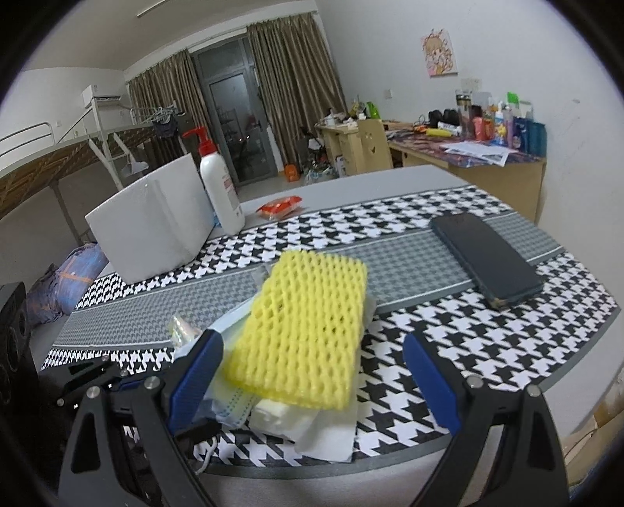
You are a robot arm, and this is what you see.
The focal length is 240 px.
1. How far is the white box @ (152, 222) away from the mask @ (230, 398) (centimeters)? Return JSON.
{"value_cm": 30.5}
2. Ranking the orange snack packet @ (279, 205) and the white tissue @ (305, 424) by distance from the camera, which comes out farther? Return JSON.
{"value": "orange snack packet"}
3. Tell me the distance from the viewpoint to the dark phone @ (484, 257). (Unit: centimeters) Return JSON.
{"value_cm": 20.2}
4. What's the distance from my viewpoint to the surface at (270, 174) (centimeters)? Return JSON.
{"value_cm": 380.7}
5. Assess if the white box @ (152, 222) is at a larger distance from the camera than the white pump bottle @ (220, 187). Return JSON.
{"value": false}
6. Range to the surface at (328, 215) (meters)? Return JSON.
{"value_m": 0.382}
